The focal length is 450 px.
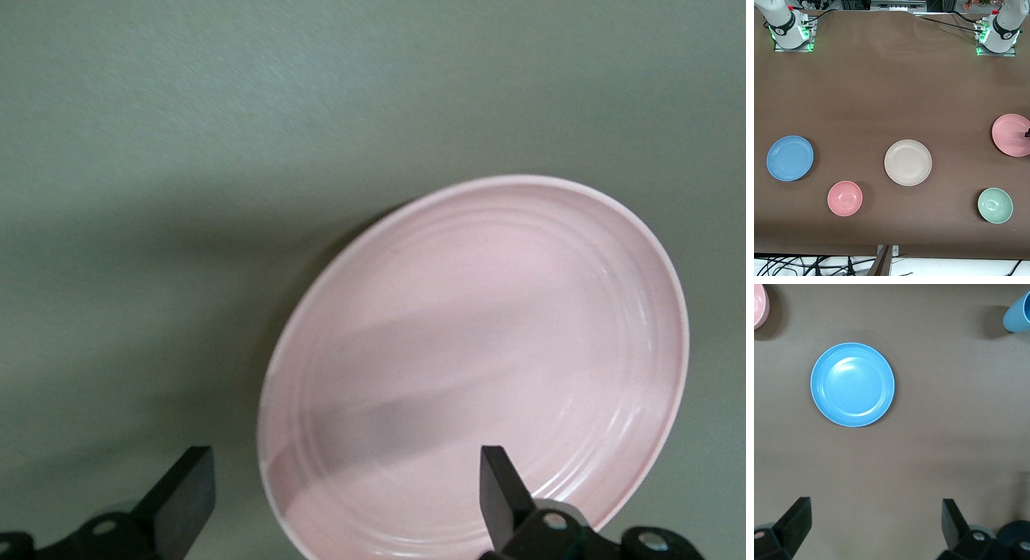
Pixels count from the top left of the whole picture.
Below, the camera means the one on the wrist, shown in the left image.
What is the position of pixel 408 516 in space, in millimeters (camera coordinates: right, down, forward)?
(15, 110, 214)

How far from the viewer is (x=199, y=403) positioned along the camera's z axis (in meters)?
0.179

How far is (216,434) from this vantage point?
0.607ft

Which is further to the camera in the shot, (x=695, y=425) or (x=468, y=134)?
(x=695, y=425)

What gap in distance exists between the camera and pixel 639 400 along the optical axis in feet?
0.726

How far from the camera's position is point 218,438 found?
186 mm

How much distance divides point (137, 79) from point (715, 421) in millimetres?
338

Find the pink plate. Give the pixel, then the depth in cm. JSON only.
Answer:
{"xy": [490, 361], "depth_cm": 20.8}

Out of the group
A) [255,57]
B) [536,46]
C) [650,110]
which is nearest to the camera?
[255,57]

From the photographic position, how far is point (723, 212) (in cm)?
22.7

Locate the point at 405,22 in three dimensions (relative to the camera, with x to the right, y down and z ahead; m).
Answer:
(0.011, -0.095, 0.162)

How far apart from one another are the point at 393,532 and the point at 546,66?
0.215 meters

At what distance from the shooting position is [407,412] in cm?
20.4

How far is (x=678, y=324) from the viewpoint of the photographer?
0.673ft

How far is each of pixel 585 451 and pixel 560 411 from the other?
0.027 m

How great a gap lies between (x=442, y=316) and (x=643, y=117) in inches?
5.00

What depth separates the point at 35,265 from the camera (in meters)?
0.151

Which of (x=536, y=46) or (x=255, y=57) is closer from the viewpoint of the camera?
(x=255, y=57)
